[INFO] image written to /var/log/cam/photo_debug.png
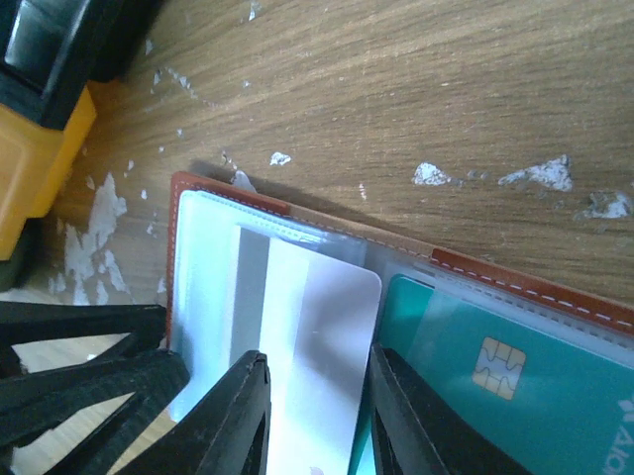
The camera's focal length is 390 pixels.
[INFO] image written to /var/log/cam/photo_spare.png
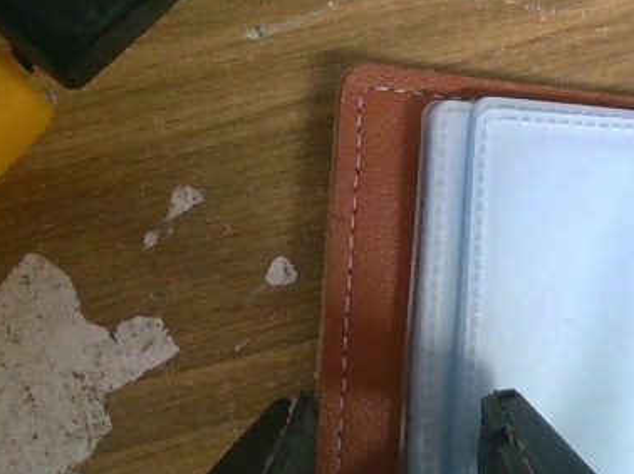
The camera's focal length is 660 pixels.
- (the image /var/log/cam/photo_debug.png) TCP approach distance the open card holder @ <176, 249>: 52 mm.
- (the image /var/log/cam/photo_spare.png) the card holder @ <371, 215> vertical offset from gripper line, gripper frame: 28 mm up.
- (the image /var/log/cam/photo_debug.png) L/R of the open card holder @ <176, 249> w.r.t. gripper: Left.
